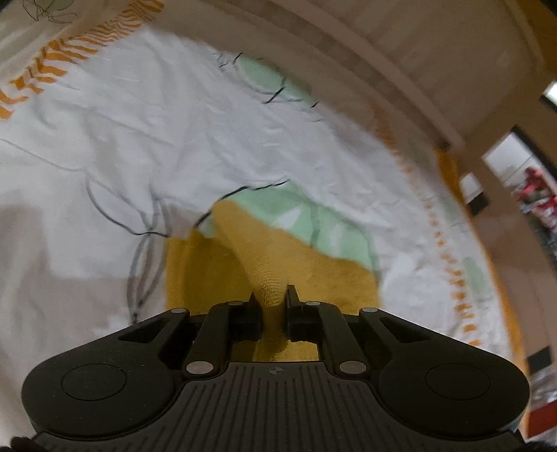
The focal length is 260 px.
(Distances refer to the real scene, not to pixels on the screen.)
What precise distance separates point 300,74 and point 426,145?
613 millimetres

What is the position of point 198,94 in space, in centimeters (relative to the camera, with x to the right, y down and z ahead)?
(-10.9, -19.7, 32.2)

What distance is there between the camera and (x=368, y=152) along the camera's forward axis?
53.8 centimetres

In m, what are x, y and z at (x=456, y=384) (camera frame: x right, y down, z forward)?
(0.046, 0.038, 0.045)

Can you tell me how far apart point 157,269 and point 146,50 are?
39.2 cm

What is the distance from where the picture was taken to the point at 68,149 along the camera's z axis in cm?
16.7

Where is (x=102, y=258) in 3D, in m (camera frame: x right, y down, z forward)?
(-0.118, 0.018, 0.149)

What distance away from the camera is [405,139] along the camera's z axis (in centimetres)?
79.9

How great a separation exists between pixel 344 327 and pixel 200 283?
12.0 cm

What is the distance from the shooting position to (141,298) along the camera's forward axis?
15.2 cm

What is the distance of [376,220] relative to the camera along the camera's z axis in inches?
14.53

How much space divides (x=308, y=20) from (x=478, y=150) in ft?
3.003

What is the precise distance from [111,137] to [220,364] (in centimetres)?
24.0

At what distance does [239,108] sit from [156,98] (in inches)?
5.27

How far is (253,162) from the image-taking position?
30.2 centimetres

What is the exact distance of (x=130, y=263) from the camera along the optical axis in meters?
0.161

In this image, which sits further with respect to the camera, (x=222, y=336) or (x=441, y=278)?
(x=441, y=278)

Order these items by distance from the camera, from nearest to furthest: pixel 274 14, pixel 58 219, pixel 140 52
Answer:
1. pixel 58 219
2. pixel 140 52
3. pixel 274 14

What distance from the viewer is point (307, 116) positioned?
455 mm

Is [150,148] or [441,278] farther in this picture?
[441,278]

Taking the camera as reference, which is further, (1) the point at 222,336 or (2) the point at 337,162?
(2) the point at 337,162

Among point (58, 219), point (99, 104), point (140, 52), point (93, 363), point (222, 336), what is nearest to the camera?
point (93, 363)

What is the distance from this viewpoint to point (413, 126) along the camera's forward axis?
887 millimetres
